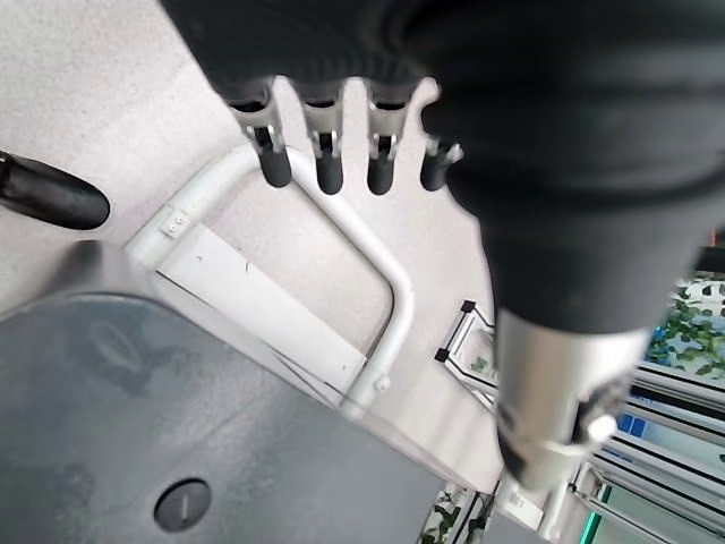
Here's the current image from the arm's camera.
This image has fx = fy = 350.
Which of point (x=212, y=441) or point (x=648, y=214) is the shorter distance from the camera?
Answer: Point (x=648, y=214) is closer.
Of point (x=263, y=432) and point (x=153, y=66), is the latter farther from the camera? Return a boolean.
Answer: True
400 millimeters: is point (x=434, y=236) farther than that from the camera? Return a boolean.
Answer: True
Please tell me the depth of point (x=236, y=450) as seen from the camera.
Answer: Roughly 161 millimeters from the viewpoint.
